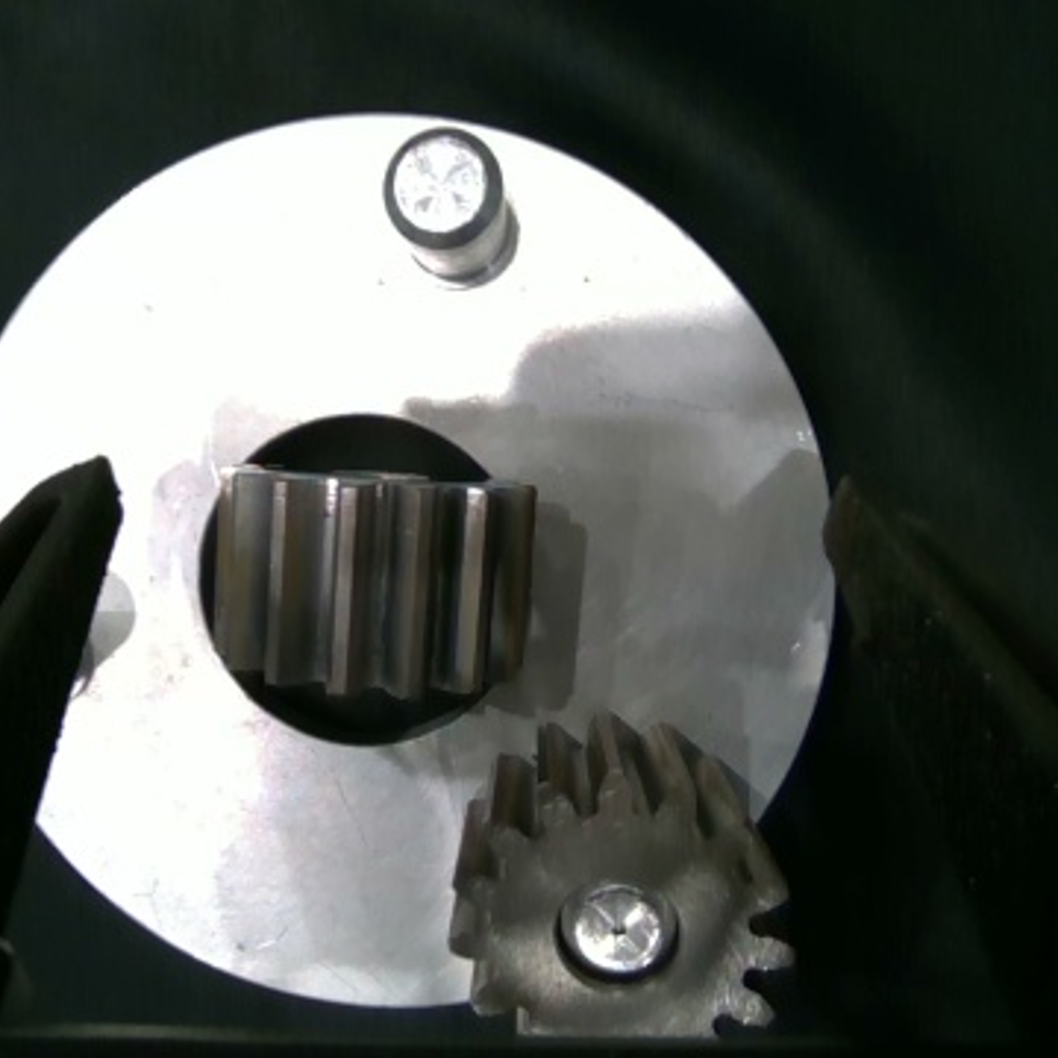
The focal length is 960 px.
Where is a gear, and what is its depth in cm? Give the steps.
Location: (618, 880)
Edge pixels: (455, 871), (784, 879)
Span in the image = √((784 - 455)² + (879 - 871)²) = 329 px
Real span ≈ 3.8 cm
Depth = focal length · real span / span in the image = 960 · 3.8 / 329 = 11.1 cm
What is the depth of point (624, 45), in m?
0.134
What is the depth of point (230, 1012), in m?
0.157
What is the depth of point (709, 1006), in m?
0.110
